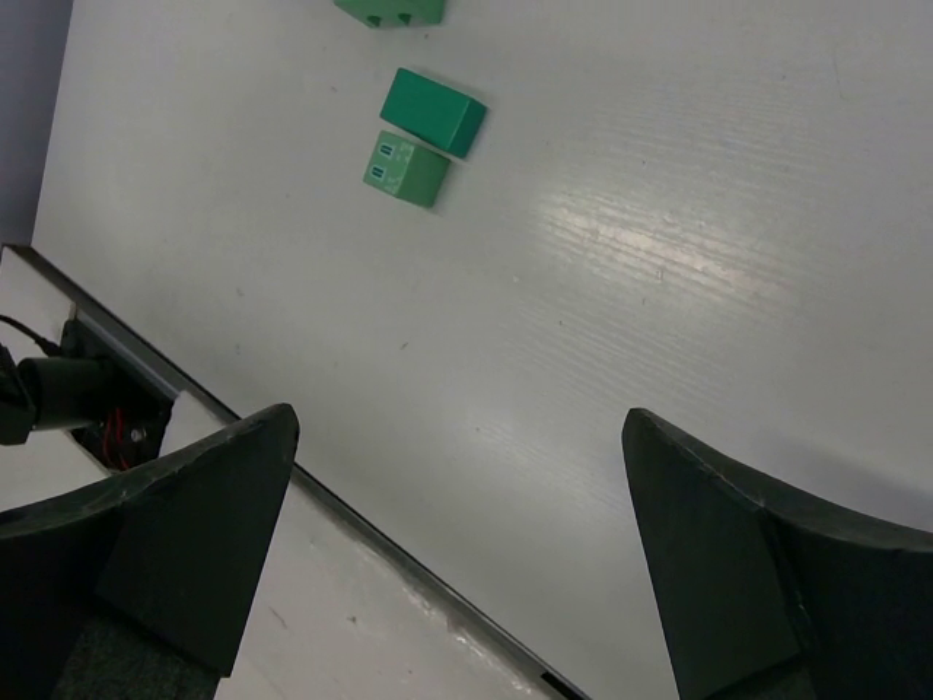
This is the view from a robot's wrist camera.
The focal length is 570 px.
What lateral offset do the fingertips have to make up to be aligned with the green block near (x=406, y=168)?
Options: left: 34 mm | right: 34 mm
left: 34 mm
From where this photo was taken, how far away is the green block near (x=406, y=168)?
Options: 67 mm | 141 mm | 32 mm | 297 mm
297 mm
